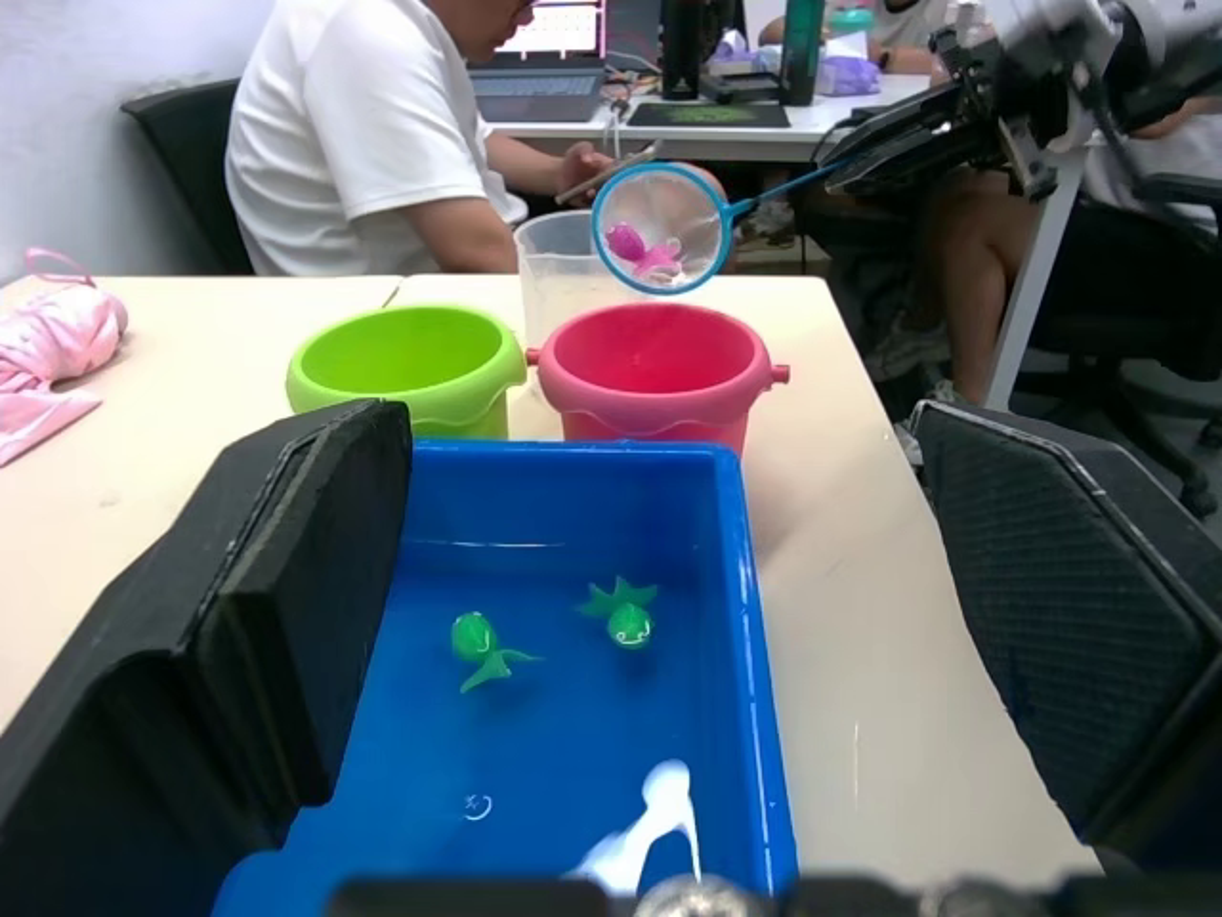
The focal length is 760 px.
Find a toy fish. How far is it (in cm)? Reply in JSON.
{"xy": [472, 639], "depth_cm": 30.5}
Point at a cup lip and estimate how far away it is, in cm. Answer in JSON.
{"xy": [510, 371], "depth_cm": 37.2}
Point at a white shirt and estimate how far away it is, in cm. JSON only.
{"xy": [358, 125], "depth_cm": 85.2}
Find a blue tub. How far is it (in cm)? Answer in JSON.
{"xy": [503, 778], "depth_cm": 27.0}
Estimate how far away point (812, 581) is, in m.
0.369
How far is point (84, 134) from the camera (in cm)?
86.3
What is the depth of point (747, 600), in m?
0.256
